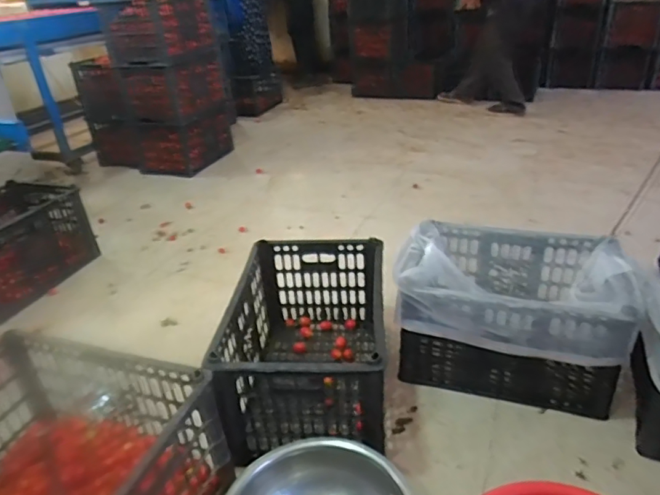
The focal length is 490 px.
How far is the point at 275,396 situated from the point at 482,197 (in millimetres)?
1295

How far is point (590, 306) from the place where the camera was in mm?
970

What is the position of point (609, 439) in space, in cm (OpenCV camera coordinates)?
(58.6, 40.3, 103.2)

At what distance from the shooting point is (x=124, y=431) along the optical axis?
0.966 m

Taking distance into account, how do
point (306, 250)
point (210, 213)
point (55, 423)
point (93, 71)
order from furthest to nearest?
point (93, 71), point (210, 213), point (306, 250), point (55, 423)

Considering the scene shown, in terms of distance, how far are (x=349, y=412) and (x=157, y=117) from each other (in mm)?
1875

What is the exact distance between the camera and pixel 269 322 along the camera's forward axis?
1.329 meters

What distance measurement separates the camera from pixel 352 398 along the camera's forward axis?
930mm

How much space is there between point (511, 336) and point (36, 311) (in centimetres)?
137.9

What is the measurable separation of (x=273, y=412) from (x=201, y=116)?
1.838m

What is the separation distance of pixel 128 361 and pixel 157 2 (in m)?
1.832

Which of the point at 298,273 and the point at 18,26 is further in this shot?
the point at 18,26

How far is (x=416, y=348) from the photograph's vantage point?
3.932ft

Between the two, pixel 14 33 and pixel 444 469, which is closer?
pixel 444 469

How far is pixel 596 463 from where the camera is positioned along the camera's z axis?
99.8 centimetres

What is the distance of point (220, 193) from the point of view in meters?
2.337

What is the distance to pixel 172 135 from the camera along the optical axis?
2.322m

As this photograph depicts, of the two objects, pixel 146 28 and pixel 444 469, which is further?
pixel 146 28

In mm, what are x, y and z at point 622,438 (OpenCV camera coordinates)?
(609, 397, 1026)

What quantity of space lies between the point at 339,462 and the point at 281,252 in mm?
570

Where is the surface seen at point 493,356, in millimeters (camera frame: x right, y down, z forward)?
(378, 251, 1137)

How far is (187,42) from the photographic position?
227.1 centimetres

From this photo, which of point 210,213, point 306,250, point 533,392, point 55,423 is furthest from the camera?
point 210,213
